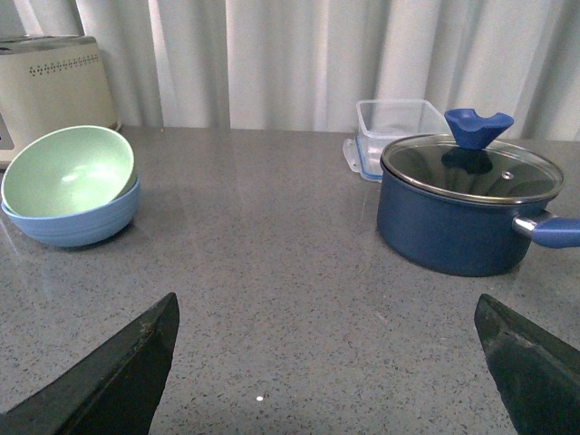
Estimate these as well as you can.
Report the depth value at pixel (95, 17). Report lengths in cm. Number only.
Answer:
67.4
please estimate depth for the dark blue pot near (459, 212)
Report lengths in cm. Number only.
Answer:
31.8
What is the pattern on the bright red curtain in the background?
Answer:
The curtain is white, not red, and appears plain.
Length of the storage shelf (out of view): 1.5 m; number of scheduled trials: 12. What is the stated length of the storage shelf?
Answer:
1.5 m
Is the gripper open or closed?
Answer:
The gripper is open.
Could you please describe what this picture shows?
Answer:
The picture shows a speckled grey surface bearing nested bowls on the left, a lidded pot and a clear plastic container on the right, and a beige object in the left corner, with a white curtain behind and two dark gripper fingers in the foreground.
